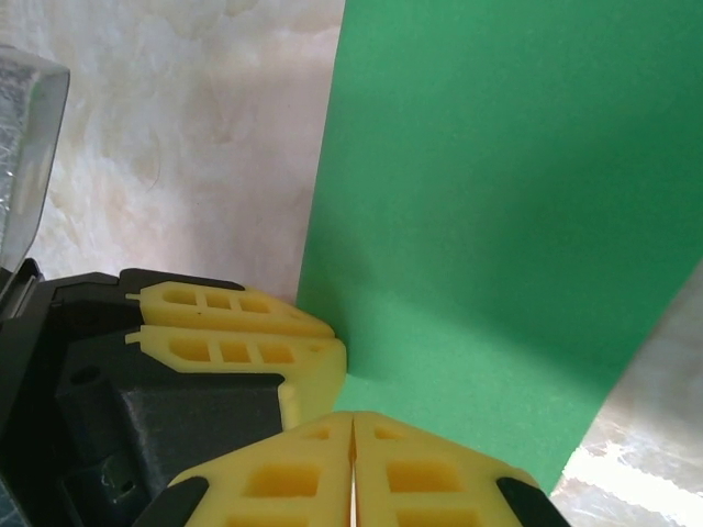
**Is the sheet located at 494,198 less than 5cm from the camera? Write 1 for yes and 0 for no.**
0

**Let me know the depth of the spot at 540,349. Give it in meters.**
The camera is 0.105m from the spot at 540,349.

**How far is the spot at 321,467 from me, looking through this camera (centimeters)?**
6.8cm or so.

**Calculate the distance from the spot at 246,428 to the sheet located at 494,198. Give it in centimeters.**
They're about 8.2cm apart.

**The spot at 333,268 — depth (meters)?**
Roughly 0.143m from the viewpoint.

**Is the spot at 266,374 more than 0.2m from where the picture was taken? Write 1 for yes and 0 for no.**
0

